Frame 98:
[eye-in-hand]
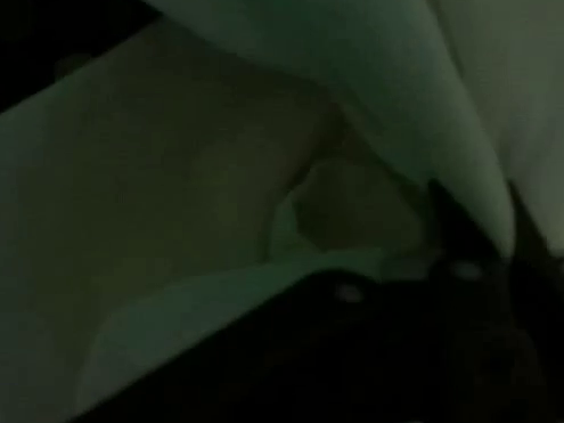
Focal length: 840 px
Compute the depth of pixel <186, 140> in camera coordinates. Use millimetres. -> 188mm
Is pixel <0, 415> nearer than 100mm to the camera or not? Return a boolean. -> false
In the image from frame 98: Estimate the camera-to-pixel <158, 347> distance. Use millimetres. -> 170mm
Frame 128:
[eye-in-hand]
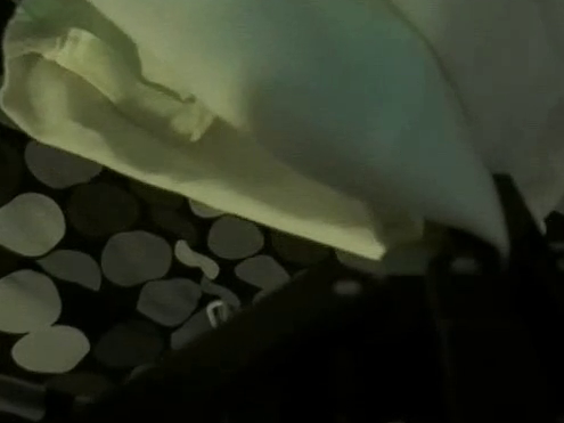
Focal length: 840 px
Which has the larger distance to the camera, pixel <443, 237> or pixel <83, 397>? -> pixel <83, 397>
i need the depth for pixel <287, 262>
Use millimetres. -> 663mm
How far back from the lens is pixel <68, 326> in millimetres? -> 687mm
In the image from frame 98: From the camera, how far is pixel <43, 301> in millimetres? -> 181mm
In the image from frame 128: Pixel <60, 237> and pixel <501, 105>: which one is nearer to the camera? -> pixel <501, 105>
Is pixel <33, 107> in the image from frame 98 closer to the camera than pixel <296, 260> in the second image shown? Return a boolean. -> true
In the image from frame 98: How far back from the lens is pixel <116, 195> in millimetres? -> 184mm
